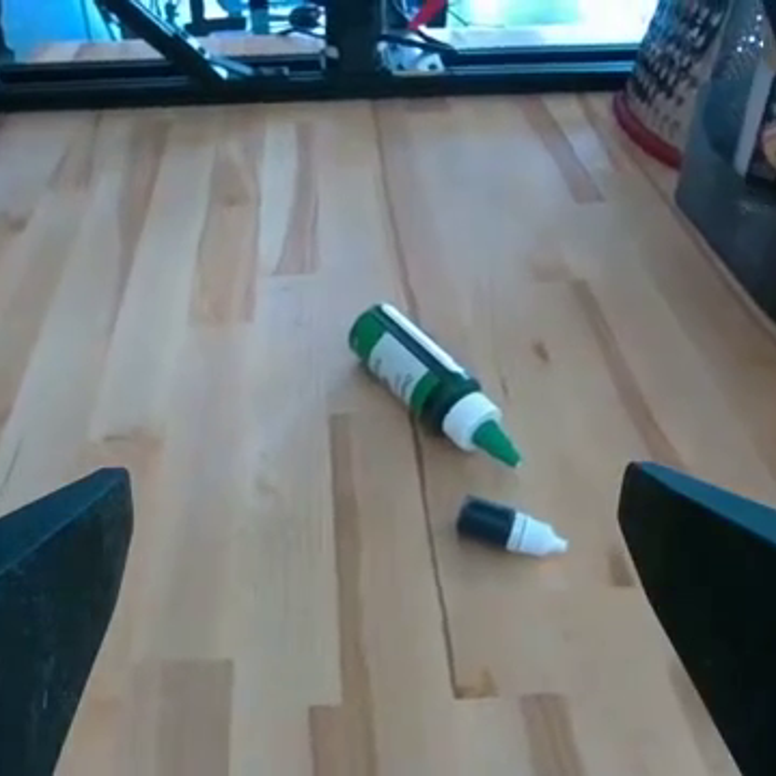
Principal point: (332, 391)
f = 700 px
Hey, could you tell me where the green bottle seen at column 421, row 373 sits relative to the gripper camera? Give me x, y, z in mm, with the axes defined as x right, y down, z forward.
(48, -5, 359)
